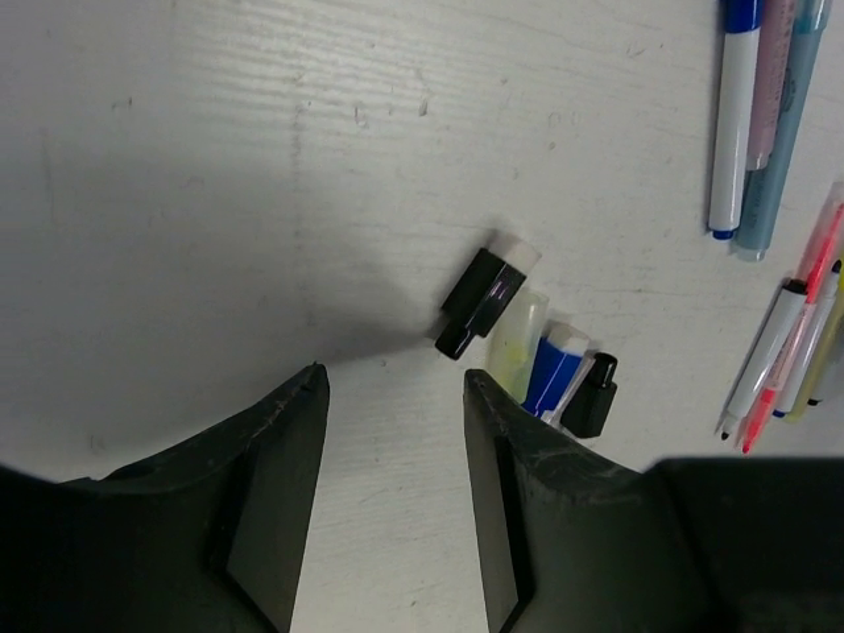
[INFO] the pink pen located at x=762, y=102 observed depth: 0.168m
[INFO] the yellow highlighter located at x=819, y=361 lateral position vs fingertips: 0.219m to the right
[INFO] sideways alignment to the pink pen located at x=762, y=102: 0.120m to the right
[INFO] forward gap from fingertips along the tool axis to the yellow highlighter located at x=819, y=361: 0.074m
